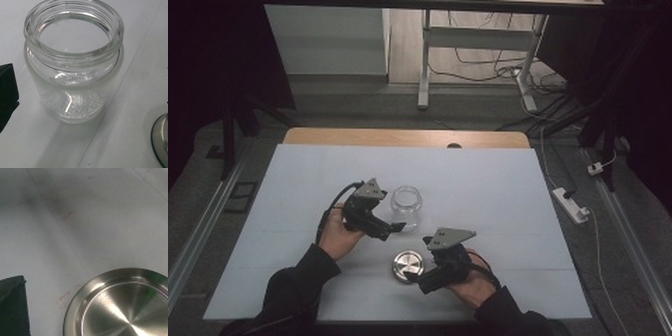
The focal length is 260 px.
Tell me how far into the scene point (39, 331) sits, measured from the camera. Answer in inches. 6.3
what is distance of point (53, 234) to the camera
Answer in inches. 8.4
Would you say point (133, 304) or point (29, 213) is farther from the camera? point (29, 213)
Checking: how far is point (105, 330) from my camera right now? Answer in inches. 5.2
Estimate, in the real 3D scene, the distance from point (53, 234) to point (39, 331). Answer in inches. 3.3
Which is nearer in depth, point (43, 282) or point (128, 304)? point (128, 304)
